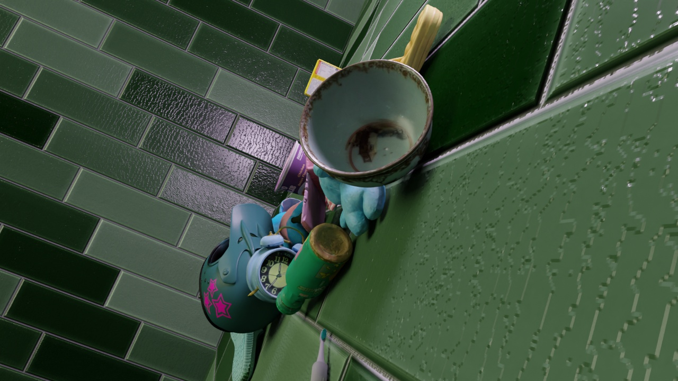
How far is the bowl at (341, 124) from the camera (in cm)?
58.7
